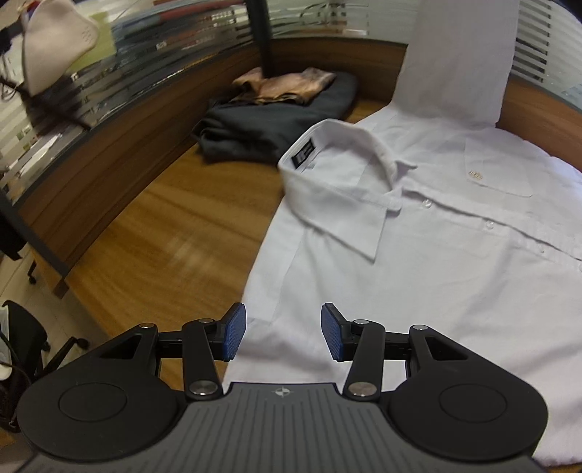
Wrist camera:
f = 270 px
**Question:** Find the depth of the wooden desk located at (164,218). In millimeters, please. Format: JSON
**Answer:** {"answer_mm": 352}

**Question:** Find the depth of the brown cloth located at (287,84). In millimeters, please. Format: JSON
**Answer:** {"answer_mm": 454}

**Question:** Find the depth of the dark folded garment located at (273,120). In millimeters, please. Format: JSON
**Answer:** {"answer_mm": 376}

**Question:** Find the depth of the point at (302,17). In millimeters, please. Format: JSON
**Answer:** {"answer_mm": 431}

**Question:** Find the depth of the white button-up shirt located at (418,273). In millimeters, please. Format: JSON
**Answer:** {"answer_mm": 246}

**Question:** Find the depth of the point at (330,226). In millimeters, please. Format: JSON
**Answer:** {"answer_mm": 289}

